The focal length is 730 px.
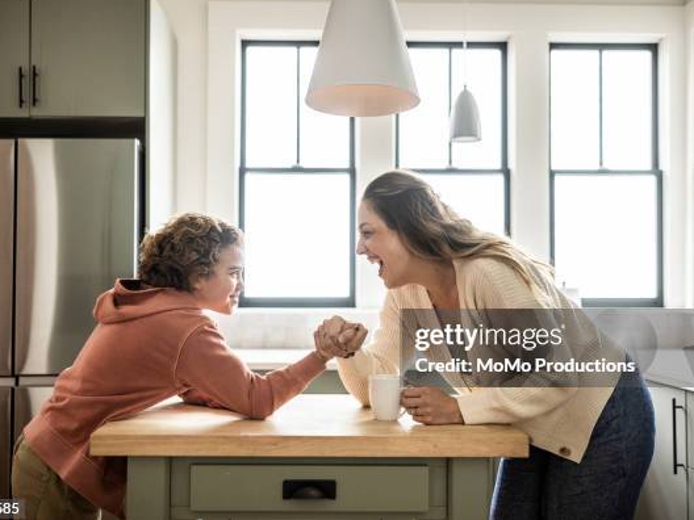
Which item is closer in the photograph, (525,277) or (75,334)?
(525,277)

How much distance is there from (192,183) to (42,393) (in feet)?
4.64

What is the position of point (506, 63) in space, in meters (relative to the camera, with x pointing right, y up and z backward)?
(0.92, 1.13, -4.25)

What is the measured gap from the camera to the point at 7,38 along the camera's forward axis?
337 cm

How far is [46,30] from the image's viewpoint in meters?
3.38

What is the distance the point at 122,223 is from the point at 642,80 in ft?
9.99

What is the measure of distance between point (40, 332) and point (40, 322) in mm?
46

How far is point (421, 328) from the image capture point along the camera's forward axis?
6.30 feet

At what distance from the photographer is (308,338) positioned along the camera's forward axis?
3963 millimetres

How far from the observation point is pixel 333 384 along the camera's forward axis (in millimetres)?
3362

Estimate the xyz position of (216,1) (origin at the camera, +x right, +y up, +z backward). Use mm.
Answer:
(-720, 1421, -4019)

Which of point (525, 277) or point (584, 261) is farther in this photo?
point (584, 261)

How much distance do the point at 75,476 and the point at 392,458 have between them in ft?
2.27

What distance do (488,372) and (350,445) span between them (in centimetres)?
52

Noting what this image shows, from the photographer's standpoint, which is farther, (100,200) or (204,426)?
(100,200)

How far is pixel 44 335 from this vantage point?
10.5 ft

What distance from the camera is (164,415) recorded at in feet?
5.30

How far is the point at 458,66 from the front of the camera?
4232 mm

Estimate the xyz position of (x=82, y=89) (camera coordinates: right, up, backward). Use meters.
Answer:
(-1.23, 0.79, -3.38)

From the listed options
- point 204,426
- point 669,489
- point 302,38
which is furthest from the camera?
point 302,38

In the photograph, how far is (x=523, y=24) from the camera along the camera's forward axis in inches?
162

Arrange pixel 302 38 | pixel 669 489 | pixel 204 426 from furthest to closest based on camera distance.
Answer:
pixel 302 38 → pixel 669 489 → pixel 204 426

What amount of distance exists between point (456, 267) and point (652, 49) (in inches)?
128
